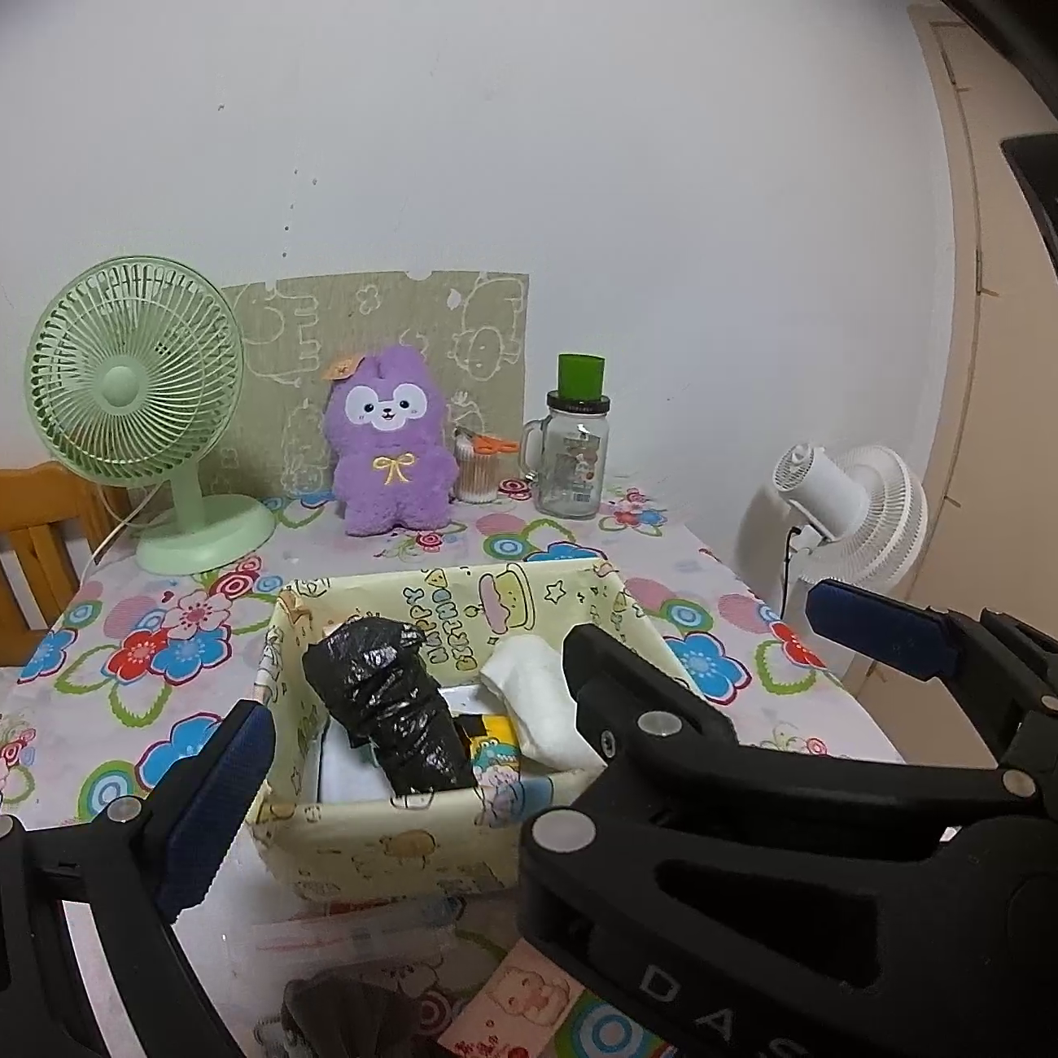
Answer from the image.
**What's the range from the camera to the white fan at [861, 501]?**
Approx. 0.592 meters

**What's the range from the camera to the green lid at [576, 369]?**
Approx. 0.499 meters

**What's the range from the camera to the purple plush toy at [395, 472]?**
Approx. 0.519 meters

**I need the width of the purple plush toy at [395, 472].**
Approx. 0.120 meters

